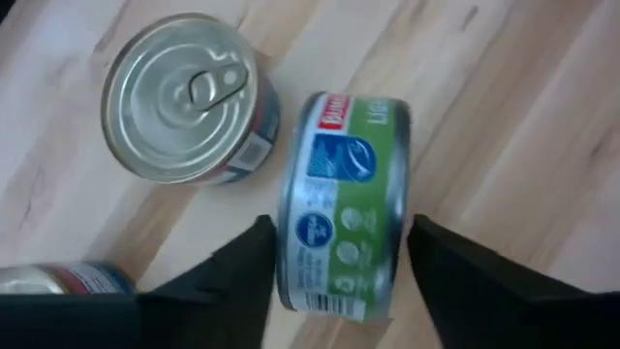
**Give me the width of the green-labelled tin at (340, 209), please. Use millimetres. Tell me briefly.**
The physical width of the green-labelled tin at (340, 209) comes out to 35 millimetres.

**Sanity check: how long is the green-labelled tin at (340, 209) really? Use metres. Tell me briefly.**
At full length, the green-labelled tin at (340, 209) measures close to 0.068 metres.

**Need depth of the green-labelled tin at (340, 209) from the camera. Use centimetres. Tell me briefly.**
In camera coordinates, the green-labelled tin at (340, 209) has a depth of 8.7 centimetres.

